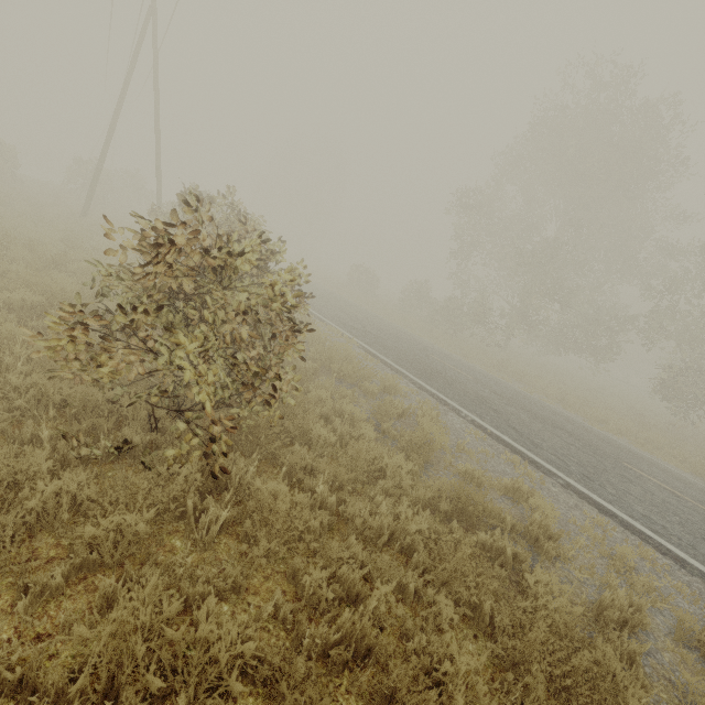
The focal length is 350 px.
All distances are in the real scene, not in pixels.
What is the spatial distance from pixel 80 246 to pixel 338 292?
60.7ft

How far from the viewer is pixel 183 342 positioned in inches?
124

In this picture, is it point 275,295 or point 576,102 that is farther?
point 576,102

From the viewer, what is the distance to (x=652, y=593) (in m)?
4.85

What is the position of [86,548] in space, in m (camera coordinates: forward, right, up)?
(2.82, -2.13, -1.56)

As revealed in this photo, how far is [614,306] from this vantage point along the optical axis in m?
24.7

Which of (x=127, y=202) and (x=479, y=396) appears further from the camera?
(x=127, y=202)

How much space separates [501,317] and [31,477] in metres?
25.4

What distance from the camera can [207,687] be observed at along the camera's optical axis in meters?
2.45

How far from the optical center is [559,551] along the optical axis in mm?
4973

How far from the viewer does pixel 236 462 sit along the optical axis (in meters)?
4.18

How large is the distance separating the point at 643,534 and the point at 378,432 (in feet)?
16.7

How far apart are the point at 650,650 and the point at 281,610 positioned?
4242mm

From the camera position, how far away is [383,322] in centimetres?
2009

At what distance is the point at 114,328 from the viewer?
12.1ft

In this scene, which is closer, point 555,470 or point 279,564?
point 279,564

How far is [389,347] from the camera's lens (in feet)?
45.4

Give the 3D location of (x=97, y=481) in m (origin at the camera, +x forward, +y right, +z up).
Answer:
(3.74, -2.70, -1.37)

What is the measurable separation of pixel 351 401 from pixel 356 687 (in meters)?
5.27

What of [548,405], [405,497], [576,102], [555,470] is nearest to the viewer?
[405,497]

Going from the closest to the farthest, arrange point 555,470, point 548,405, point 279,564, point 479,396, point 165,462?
point 279,564, point 165,462, point 555,470, point 479,396, point 548,405

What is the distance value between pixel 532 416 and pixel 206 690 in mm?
10965
